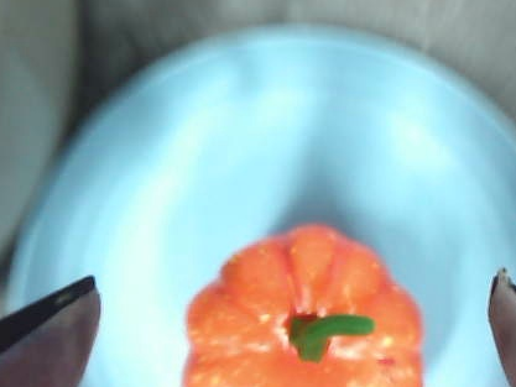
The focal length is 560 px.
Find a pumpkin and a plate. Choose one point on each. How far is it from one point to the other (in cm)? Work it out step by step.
Pumpkin: pixel (305, 333), depth ~ 15.7 cm
Plate: pixel (258, 132), depth ~ 23.0 cm
Gap in the image plane ~ 6.6 cm
Depth gap = 23.0 - 15.7 = 7.3 cm
Total distance = sqrt(gap in the image plane**2 + depth gap**2) = sqrt(6.6**2 + 7.3**2) = 9.8 cm
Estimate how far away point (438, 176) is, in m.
0.219
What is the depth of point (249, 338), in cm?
16.5
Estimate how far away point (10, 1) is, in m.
0.163
